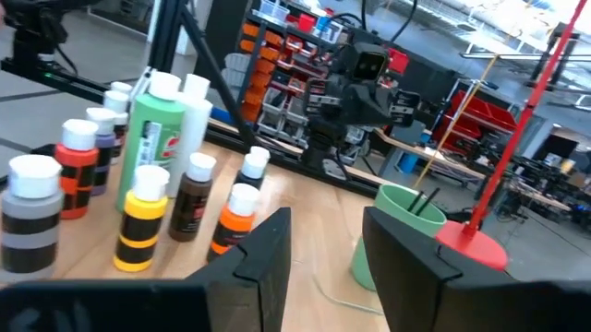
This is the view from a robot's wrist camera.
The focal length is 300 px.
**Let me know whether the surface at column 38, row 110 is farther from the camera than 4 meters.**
Nope

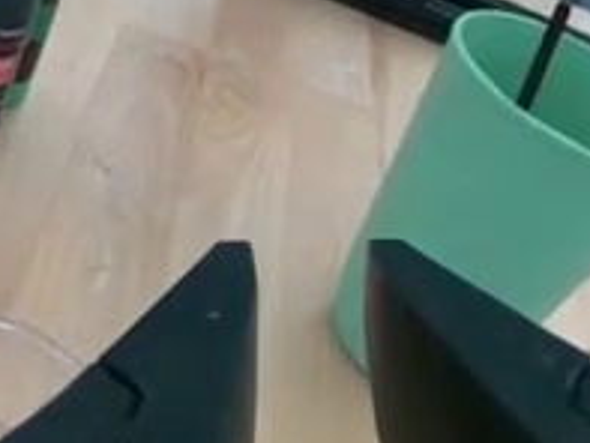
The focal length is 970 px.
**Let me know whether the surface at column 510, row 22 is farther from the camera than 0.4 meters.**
Nope

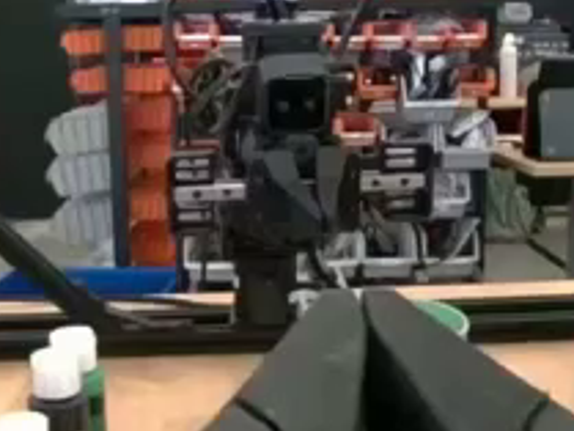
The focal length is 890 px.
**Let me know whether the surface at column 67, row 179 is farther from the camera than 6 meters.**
Nope

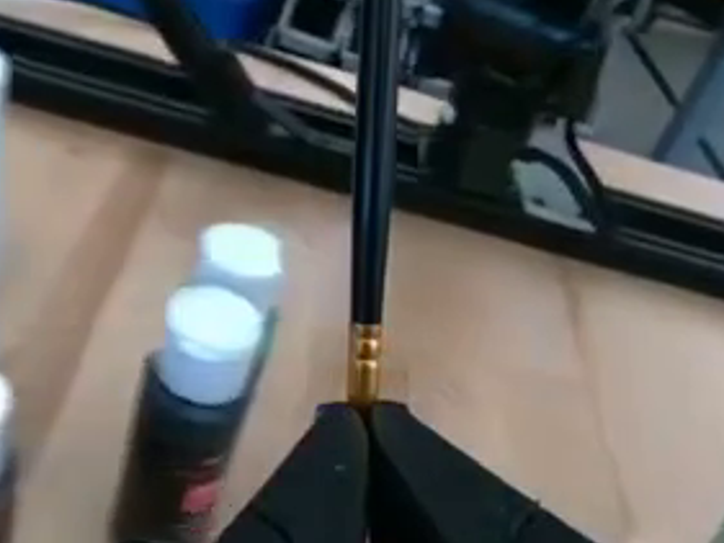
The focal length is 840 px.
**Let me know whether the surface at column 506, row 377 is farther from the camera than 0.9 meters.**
Nope

